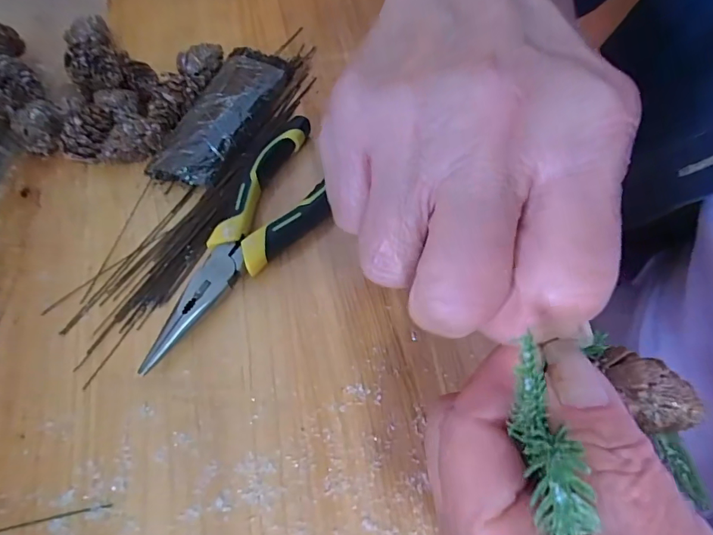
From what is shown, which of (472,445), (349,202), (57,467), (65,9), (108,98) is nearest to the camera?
(472,445)

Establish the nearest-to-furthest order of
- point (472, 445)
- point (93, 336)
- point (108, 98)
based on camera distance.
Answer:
point (472, 445)
point (93, 336)
point (108, 98)

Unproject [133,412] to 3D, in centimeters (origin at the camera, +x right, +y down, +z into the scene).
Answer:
(-10.4, 6.8, 20.7)

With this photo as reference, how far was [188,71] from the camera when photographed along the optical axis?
27.8 cm

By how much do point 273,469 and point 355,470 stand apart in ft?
0.12

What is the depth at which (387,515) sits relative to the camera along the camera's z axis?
189mm

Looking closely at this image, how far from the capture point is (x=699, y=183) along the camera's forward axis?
0.660ft

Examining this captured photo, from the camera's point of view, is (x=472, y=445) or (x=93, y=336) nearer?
(x=472, y=445)

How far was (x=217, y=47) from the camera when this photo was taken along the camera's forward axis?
0.29 meters

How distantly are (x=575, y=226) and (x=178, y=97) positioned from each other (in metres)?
0.25

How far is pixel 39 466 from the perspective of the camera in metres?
0.20

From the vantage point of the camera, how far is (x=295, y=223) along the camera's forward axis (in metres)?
0.24

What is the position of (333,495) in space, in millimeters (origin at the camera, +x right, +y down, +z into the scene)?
(-10, 99, 193)

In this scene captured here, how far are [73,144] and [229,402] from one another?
172 mm

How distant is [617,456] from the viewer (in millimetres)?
104

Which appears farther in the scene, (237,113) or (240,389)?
(237,113)

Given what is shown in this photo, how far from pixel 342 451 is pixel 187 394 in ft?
0.26

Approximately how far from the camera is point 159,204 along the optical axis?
255 mm

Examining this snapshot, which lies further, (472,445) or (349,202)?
(349,202)

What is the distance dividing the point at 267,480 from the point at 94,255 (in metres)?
0.15

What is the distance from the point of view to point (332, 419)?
0.676 ft

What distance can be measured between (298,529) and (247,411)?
0.179ft

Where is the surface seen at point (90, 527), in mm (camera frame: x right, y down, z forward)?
(-112, 110, 188)
